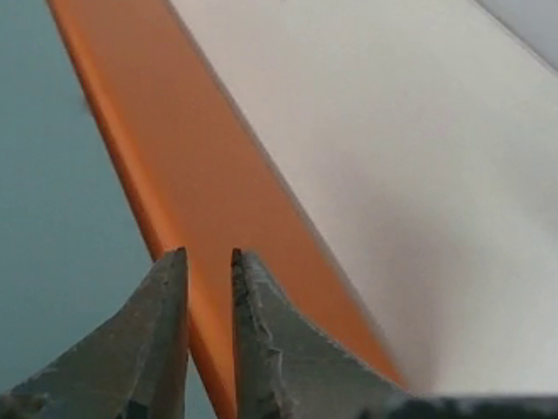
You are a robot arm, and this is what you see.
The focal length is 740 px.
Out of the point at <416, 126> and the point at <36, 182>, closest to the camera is the point at <36, 182>.
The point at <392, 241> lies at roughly 10 inches from the camera.
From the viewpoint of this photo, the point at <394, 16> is 10 inches away.
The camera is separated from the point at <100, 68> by 9 inches.
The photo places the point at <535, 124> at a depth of 9 inches.
